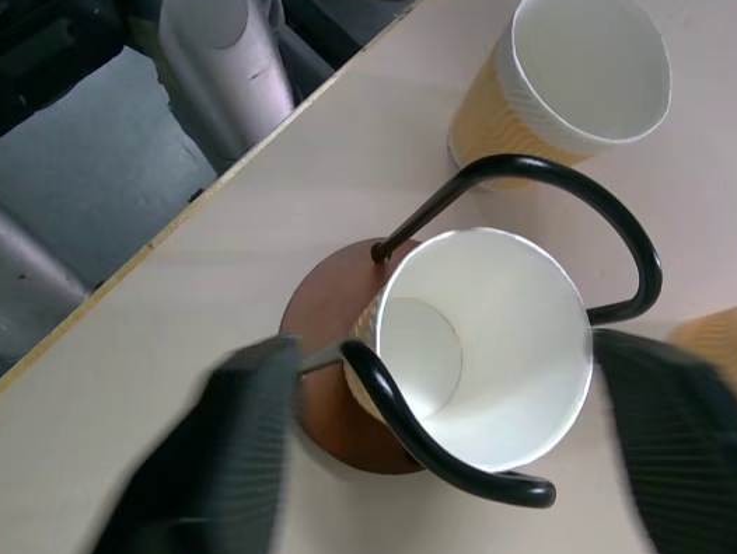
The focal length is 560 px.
Query: What's the distance to the surface at (465,25) from the camera position?
(1) 306 mm
(2) 89 mm
(3) 165 mm
Result: 1
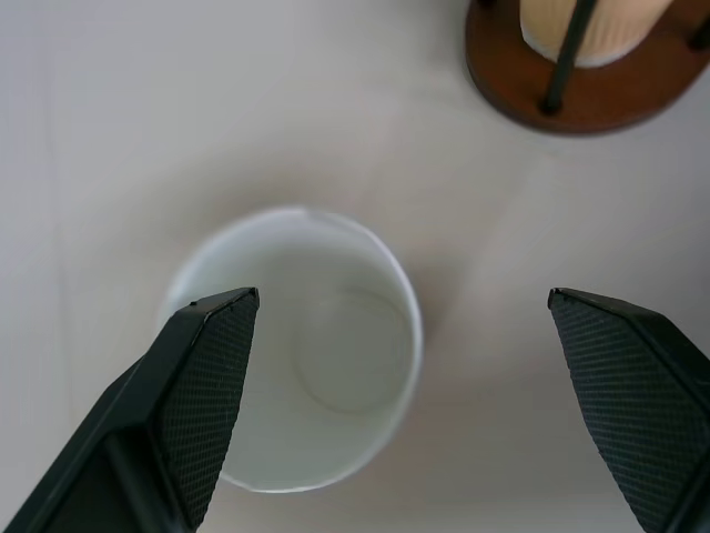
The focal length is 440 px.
Query: What's the distance to the surface at (172,376) from the camera position?
(1) 62 mm
(2) 31 mm
Result: 1
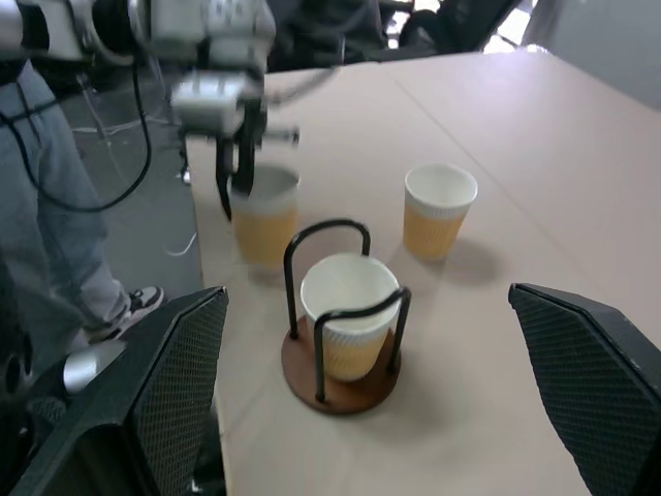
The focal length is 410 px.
Query: What's the distance to the surface at (466,269) from the camera position?
(1) 433 mm
(2) 303 mm
(3) 619 mm
Result: 1
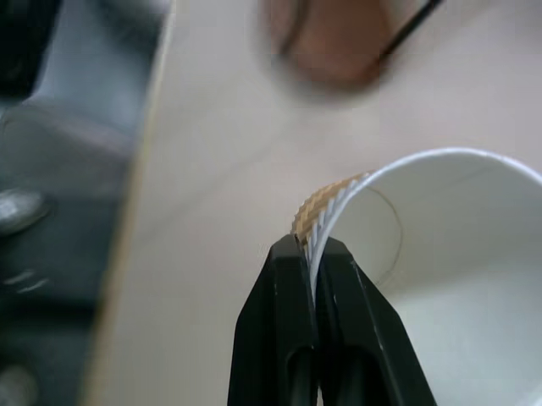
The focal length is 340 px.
Query: What's the distance to the surface at (255,95) from the camera position?
(1) 118 mm
(2) 221 mm
Result: 2
